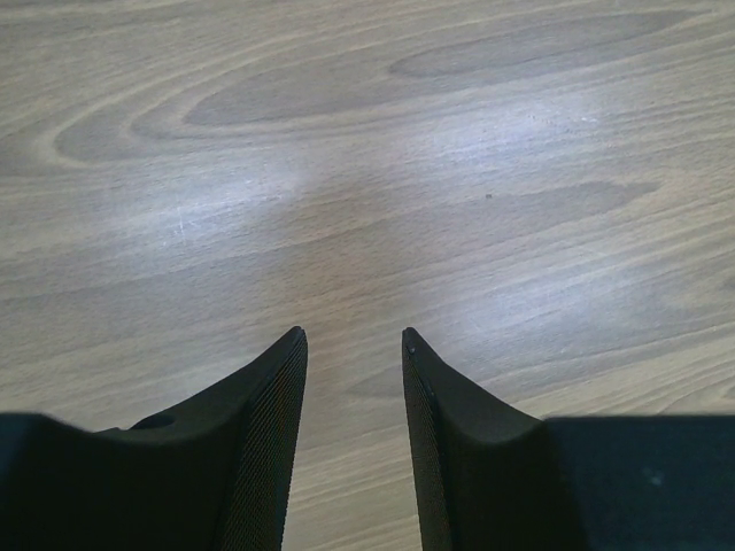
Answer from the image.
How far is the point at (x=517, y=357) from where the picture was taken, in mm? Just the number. 239
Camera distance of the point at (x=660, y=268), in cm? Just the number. 24.2
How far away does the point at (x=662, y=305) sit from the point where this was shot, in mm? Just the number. 246
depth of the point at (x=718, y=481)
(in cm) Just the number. 3.1
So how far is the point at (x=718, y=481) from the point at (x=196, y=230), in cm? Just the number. 20.9
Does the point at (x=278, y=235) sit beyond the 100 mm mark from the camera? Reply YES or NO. YES
